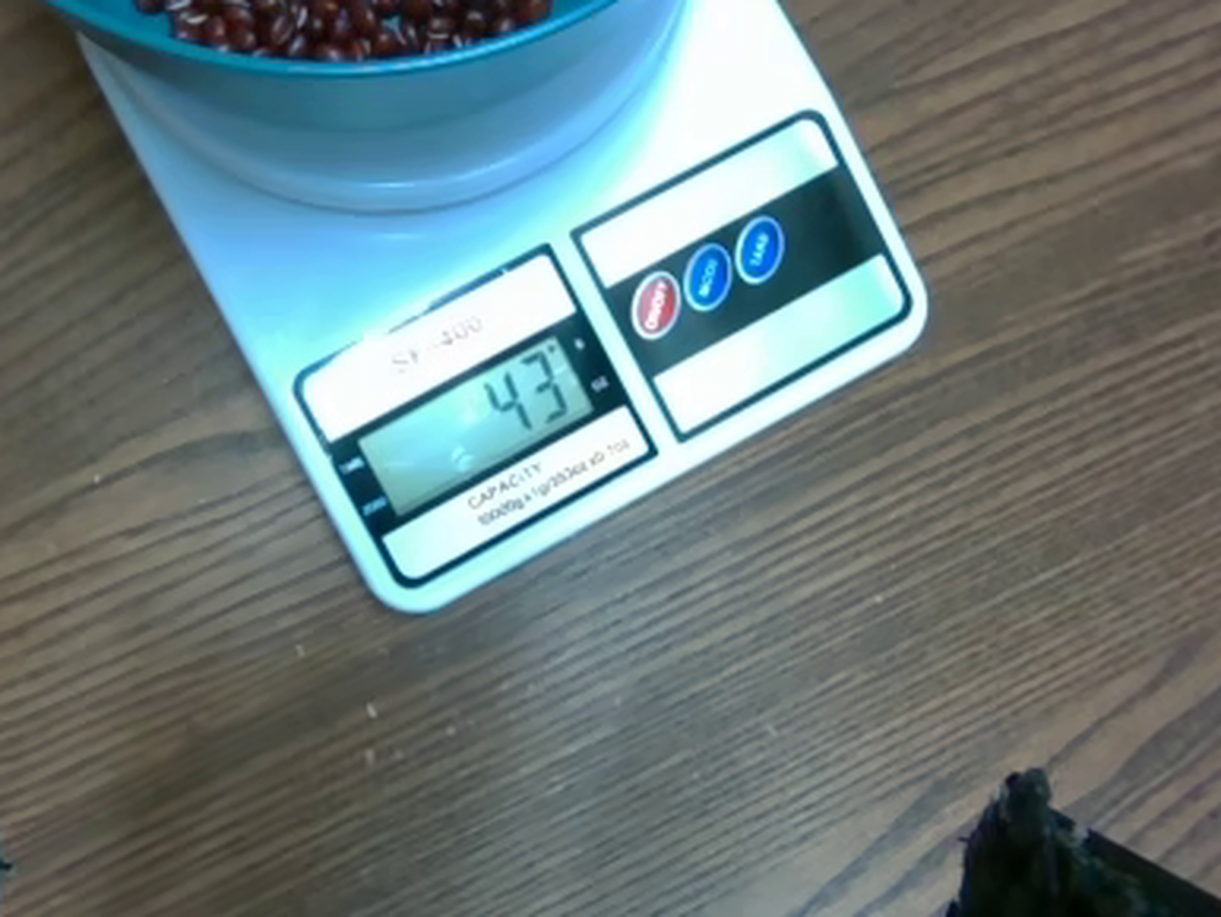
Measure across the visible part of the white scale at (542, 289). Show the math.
Real span ≈ 14.9 cm
Edge pixels: (239, 340), (797, 42)
Span in pixels = √((797 - 239)² + (340 - 42)²) = 633 px
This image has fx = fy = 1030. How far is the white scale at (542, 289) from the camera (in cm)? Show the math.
Depth = focal length × real span / span in pixels = 1030 × 14.9 / 633 = 24.2 cm
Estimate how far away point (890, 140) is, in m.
0.266
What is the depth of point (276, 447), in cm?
25.1
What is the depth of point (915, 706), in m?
0.255
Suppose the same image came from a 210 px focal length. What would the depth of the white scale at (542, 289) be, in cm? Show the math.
Depth = focal length × real span / span in pixels = 210 × 14.9 / 633 = 4.9 cm
